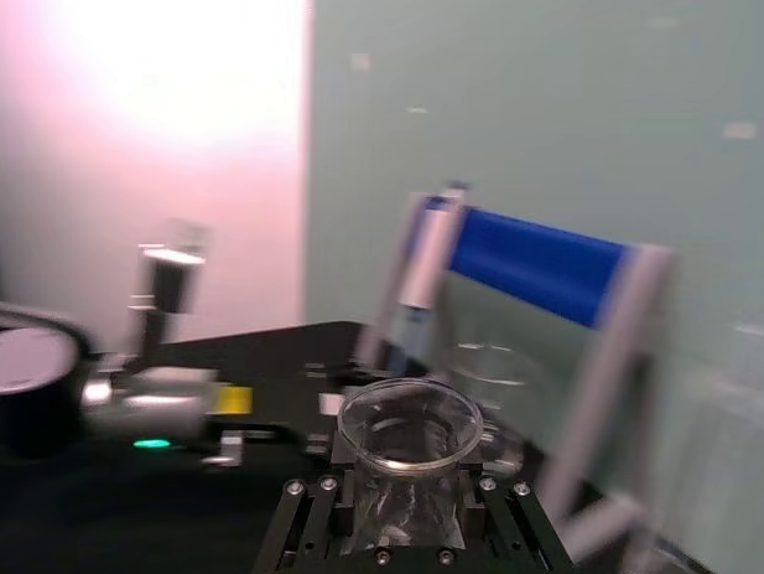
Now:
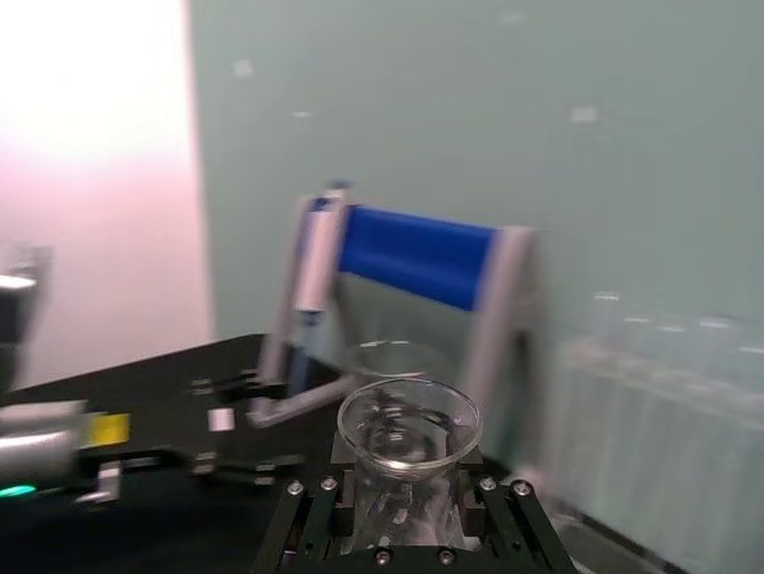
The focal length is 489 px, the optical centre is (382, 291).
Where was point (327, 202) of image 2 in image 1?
[443, 201]
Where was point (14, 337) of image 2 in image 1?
[173, 307]
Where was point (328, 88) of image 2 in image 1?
[448, 86]
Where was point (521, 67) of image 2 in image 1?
[670, 76]
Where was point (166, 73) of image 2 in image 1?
[285, 62]
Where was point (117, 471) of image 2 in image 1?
[239, 440]
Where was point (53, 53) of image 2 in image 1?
[189, 41]
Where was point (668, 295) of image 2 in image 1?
out of view
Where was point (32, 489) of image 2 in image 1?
[166, 444]
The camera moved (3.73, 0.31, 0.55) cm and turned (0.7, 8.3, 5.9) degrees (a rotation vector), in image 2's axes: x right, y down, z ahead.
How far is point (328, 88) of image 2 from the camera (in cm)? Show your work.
Same point in image 1: (448, 86)
Lens distortion: small
With the camera's turn undone = (448, 86) rotated by (-0.7, -8.3, -5.9) degrees = (356, 92)
Shift in x = 356 - 328 = 28 px
Pixels from centre = 356 - 382 = -26 px
Depth = (focal length * move right - pixels from centre * move ahead) / shift = (489 * 3.73 - (-26) * 0.55) / 28 = (1823.97 - (-14.3)) / 28 = 1838.27 / 28 = 65.7 cm
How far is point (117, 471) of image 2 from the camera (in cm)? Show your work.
Same point in image 1: (239, 440)
Lens distortion: small
With the camera's turn undone = (239, 440) rotated by (-0.7, -8.3, -5.9) degrees = (175, 473)
Shift in x = 175 - 117 = 58 px
Pixels from centre = 175 - 382 = -207 px
Depth = (focal length * move right - pixels from centre * move ahead) / shift = (489 * 3.73 - (-207) * 0.55) / 58 = (1823.97 - (-113.85)) / 58 = 1937.82 / 58 = 33.4 cm
